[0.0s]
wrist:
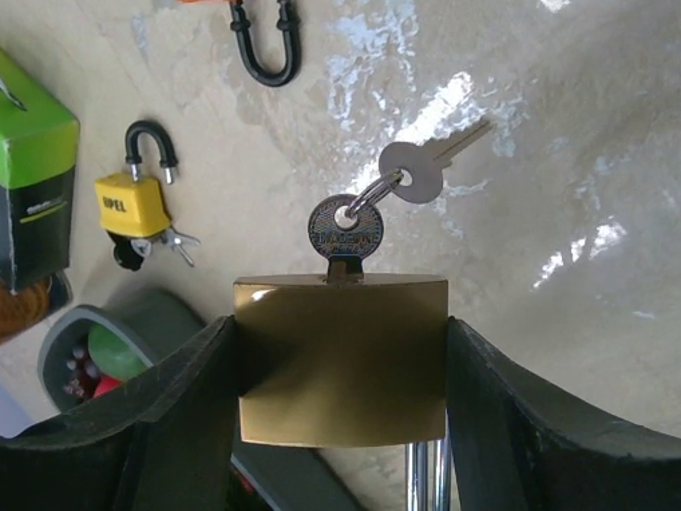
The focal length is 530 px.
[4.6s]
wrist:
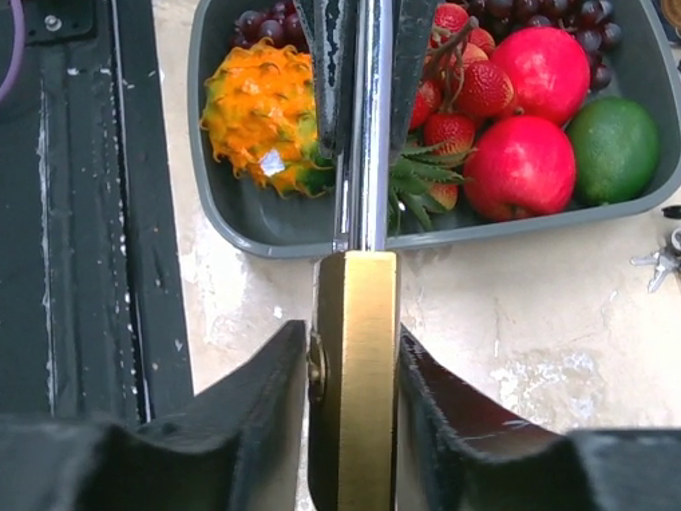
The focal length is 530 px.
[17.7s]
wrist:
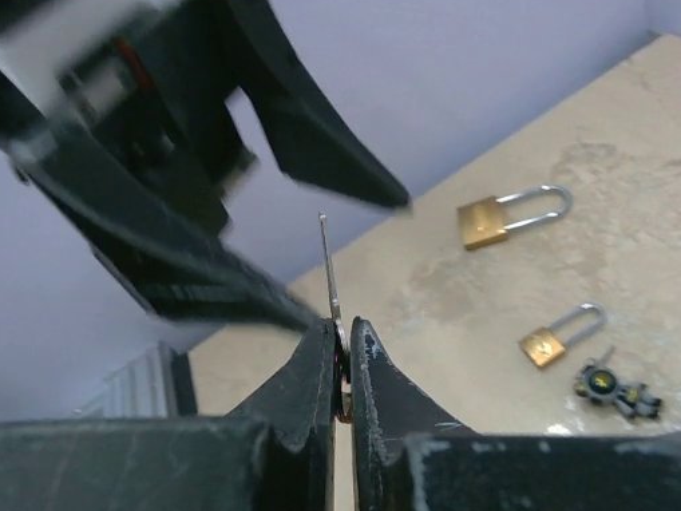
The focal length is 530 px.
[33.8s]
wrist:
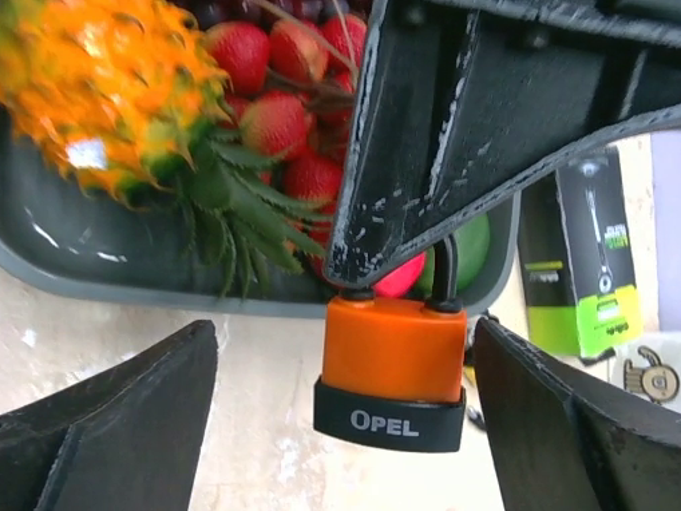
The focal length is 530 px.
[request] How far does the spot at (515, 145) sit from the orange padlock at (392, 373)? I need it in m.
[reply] Approximately 0.07m.
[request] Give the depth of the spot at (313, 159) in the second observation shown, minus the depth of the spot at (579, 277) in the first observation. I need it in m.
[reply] 0.12m.
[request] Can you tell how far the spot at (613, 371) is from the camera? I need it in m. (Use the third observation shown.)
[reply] Approximately 0.41m.
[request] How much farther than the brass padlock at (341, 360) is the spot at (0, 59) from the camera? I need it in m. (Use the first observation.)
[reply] Approximately 0.24m.
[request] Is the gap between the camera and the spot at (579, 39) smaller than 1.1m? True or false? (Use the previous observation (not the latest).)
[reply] True.
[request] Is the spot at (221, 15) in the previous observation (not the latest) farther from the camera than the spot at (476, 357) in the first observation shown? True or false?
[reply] True.
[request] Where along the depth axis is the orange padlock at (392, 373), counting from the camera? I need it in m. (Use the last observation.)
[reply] Approximately 0.14m.
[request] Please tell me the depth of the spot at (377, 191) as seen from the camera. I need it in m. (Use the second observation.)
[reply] Approximately 0.09m.
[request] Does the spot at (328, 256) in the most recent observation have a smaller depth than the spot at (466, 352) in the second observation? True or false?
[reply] True.
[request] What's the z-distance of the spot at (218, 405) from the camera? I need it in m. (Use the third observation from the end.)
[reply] Approximately 0.08m.
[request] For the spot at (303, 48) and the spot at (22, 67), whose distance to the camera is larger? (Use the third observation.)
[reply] The spot at (303, 48).
